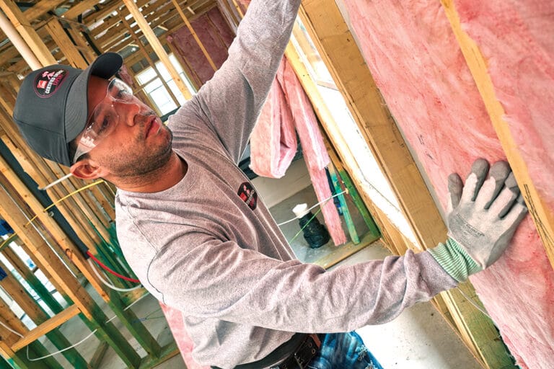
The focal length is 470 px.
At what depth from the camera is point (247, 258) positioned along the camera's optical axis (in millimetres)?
1217

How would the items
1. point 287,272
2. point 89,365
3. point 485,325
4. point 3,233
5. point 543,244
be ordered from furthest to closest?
point 89,365 > point 3,233 > point 485,325 > point 287,272 > point 543,244

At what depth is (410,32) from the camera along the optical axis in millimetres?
948

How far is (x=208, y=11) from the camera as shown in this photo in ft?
35.2

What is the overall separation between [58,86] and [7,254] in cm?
420

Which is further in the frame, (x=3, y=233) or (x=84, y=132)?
(x=3, y=233)

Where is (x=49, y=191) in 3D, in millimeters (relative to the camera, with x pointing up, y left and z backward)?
(-60, 1982, -4086)

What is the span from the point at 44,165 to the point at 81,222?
610 millimetres

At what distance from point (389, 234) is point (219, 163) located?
6.93 feet

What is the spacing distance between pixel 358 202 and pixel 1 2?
3031 mm

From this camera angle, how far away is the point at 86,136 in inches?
58.0

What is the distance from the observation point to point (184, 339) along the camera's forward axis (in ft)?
10.4

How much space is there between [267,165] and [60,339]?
9.17 ft

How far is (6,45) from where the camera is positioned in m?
5.34

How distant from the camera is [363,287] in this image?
39.7 inches

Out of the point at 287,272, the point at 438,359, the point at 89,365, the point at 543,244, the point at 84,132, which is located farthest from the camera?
the point at 89,365

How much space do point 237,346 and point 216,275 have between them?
0.50 m

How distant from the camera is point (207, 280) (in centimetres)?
122

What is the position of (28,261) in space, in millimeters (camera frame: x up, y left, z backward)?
(-1494, 4787, -9039)

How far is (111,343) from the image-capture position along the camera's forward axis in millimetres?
4316

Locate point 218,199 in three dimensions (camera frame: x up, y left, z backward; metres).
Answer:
(-0.05, 0.20, -1.58)

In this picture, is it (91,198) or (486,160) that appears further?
(91,198)

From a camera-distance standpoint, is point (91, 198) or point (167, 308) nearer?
point (167, 308)
